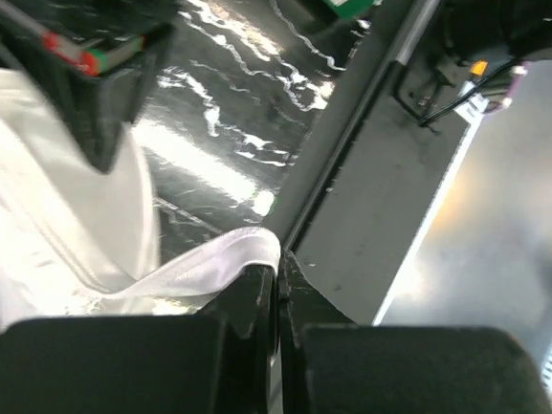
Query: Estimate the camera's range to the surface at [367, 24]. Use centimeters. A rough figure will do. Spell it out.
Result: Thirty-three centimetres
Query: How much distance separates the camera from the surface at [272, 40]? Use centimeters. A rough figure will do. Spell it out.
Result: Thirty centimetres
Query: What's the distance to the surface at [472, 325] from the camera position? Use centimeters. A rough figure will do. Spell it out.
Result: Forty-five centimetres
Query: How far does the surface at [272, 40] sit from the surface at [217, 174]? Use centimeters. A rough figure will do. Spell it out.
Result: Twelve centimetres
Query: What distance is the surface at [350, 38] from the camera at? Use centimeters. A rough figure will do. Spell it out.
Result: Thirty-three centimetres
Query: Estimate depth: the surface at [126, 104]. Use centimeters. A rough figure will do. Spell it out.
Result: Eighteen centimetres
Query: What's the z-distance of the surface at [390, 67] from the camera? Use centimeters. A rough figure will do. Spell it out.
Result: Thirty-five centimetres
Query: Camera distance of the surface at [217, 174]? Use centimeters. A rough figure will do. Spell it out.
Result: Twenty-nine centimetres
